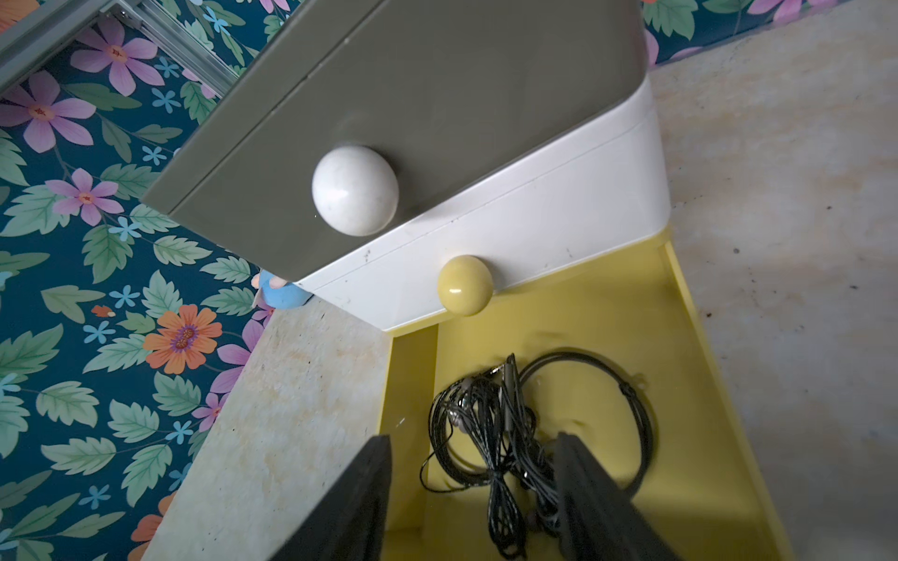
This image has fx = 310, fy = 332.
**I'm wondering whether the knob at (353, 178) is less wide than 1.4 centimetres.
[1] Yes
[2] No**
[2] No

